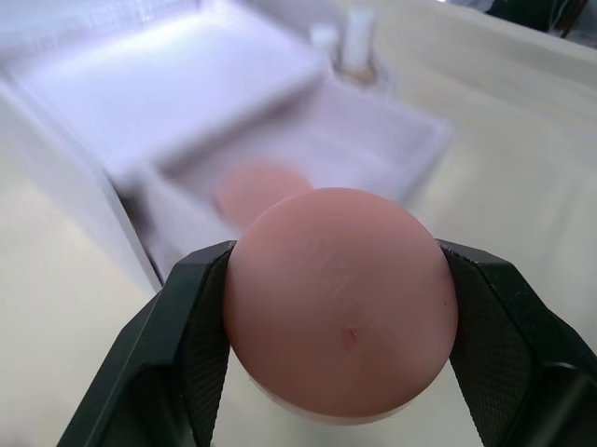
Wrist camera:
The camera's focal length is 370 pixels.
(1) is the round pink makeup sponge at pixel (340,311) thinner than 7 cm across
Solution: yes
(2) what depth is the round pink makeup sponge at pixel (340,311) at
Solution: 75 mm
